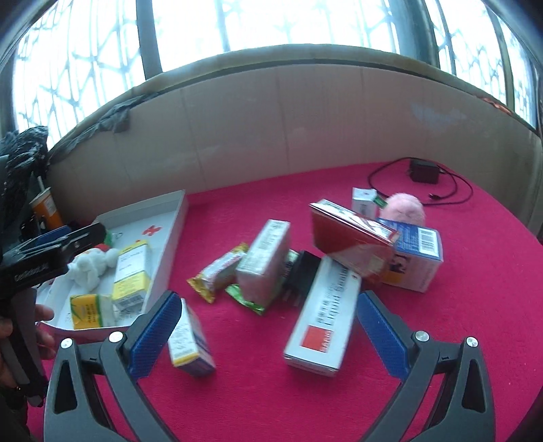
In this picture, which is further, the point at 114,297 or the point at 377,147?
the point at 377,147

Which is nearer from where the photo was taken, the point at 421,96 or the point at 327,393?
the point at 327,393

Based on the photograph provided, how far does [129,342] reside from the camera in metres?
0.060

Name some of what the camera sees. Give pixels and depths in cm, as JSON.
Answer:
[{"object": "pale box", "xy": [264, 262], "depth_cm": 17.7}, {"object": "pink fluffy ball", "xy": [403, 206], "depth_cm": 19.8}, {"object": "small white box", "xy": [363, 201], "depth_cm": 25.4}, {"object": "red box", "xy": [353, 241], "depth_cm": 16.9}, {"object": "blue box", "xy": [413, 258], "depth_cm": 16.4}, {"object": "long white box", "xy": [321, 319], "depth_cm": 15.8}]

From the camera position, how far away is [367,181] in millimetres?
396

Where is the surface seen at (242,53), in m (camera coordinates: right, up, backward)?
(-0.058, 0.386, -0.332)

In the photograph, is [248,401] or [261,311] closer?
[248,401]

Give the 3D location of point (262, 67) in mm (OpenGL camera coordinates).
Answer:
(-13, 351, -350)

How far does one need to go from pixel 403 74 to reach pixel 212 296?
2.048ft

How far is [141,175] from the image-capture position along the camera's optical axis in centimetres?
43.8

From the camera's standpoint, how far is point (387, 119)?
15.98 inches

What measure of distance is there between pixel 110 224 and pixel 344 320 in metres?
0.521

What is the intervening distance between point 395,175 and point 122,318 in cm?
57.2

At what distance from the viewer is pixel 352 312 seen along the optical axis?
0.157 m

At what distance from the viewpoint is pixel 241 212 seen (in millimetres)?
374

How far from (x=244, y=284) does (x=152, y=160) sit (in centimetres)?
41.1

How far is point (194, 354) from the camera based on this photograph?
0.139 meters

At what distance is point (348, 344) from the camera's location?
0.524 ft
